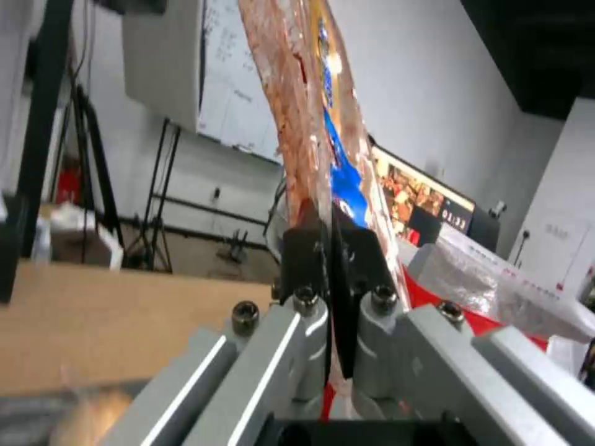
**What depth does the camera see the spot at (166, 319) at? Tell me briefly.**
I'd say 0.57 meters.

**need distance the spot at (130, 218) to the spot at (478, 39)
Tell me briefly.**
It's about 5.01 meters.

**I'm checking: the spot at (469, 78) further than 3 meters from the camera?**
yes

